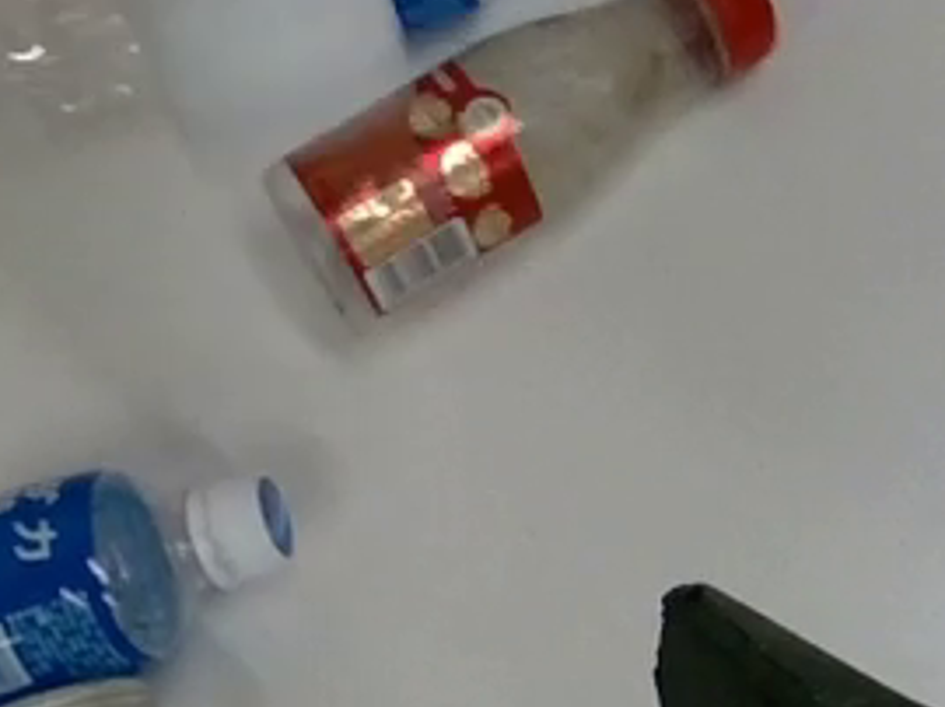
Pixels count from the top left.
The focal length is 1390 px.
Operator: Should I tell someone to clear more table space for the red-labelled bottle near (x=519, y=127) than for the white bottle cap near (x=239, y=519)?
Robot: yes
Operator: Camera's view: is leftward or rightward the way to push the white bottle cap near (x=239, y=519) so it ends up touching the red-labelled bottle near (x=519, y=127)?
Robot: rightward
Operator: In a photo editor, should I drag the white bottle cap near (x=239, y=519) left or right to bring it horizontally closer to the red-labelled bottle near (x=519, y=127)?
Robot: right
